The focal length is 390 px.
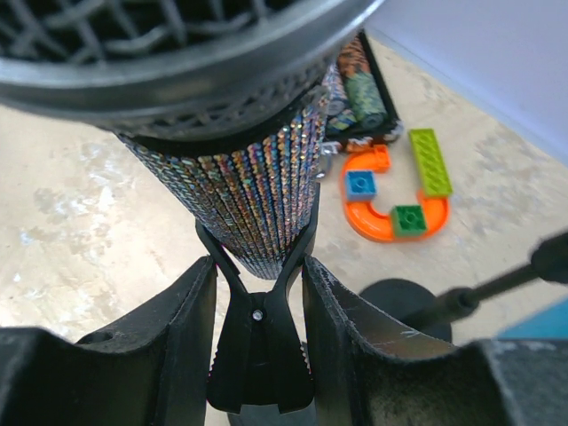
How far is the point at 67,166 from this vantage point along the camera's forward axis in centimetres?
47.5

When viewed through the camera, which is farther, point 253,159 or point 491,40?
point 491,40

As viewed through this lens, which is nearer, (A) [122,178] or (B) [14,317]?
(B) [14,317]

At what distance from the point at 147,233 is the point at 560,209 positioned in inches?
20.29

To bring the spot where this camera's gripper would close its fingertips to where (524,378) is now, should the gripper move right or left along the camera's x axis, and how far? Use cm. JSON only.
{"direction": "right", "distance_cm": 3.0}

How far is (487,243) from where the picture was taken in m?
0.475

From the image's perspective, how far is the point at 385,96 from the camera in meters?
0.511

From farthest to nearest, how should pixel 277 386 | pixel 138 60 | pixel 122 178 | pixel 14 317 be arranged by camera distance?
1. pixel 122 178
2. pixel 14 317
3. pixel 277 386
4. pixel 138 60

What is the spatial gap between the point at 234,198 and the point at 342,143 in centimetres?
41.4

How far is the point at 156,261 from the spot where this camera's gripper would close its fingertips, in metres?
0.317

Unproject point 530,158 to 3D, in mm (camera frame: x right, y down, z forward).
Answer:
(331, -73, 534)

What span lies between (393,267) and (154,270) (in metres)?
0.274

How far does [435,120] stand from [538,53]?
139mm

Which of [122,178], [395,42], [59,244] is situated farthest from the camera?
[395,42]

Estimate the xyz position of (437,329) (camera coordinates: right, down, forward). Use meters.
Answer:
(0.156, 0.119, 0.399)

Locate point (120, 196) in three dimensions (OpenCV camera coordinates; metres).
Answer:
(-0.202, -0.020, 0.463)

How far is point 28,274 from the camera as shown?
0.414 m

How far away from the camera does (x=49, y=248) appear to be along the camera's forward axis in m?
0.429

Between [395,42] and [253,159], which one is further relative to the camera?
[395,42]

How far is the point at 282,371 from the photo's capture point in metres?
0.118

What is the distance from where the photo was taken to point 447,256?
0.464 metres

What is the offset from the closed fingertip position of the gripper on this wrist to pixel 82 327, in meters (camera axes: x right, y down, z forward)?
(-0.206, 0.094, 0.249)

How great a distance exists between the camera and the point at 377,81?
522 millimetres

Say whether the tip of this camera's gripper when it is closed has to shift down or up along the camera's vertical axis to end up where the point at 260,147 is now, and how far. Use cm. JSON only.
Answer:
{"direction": "up", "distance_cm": 3.9}

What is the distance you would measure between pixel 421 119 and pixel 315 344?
505 millimetres

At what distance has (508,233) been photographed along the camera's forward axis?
1.583 feet

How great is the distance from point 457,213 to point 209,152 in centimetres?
48.5
